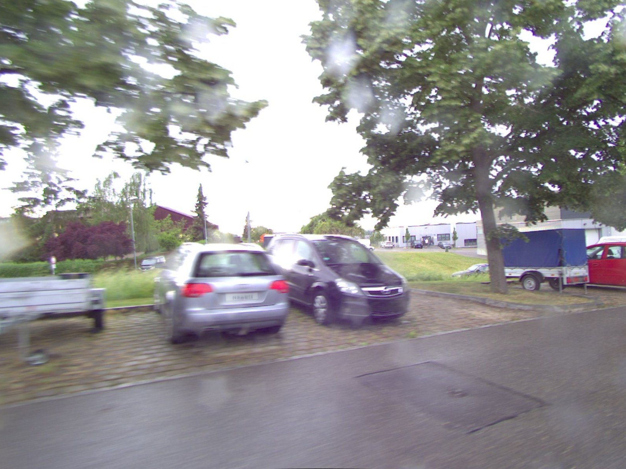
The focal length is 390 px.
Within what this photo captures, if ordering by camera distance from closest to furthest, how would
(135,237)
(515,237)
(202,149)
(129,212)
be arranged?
(202,149) → (515,237) → (129,212) → (135,237)

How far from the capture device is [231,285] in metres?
5.28

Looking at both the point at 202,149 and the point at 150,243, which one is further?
the point at 150,243

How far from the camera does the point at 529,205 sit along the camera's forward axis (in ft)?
32.7

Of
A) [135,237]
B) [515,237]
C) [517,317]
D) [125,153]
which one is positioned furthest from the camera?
[135,237]

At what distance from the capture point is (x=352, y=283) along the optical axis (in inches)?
264

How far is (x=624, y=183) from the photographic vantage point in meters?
10.0

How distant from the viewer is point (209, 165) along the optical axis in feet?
17.2

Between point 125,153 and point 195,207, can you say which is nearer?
point 125,153

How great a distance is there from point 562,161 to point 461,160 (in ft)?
9.29

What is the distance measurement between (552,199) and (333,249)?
5.79 meters

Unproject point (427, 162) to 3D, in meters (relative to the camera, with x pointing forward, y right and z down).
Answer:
(9.77, 2.92, -1.77)

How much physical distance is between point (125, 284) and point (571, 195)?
12258mm

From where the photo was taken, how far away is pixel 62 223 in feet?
136

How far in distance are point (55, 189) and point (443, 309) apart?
4299 centimetres

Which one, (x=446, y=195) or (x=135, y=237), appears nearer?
(x=446, y=195)

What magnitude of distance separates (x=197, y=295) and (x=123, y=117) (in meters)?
2.24

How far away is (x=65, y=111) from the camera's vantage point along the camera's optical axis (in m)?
4.56

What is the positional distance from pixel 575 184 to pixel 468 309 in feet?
19.0

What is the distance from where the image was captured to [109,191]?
46.8 meters

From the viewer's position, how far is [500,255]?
12480 mm

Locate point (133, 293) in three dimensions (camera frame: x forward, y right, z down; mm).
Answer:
(10342, -4747, 1510)

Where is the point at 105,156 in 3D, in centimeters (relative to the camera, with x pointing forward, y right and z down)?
(657, -346, -125)
